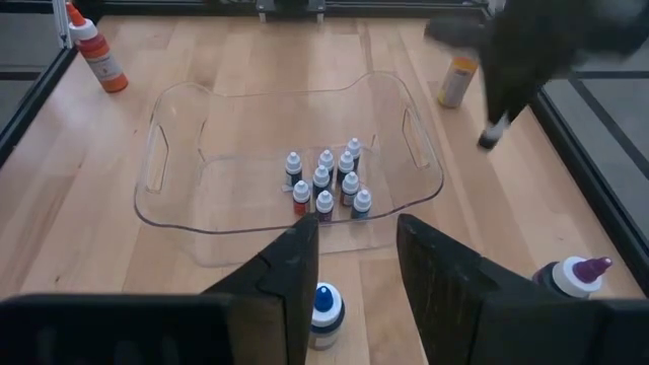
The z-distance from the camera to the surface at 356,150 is 15.0 inches.
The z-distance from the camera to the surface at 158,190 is 15.2 inches.
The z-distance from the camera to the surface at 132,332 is 1.4 inches.
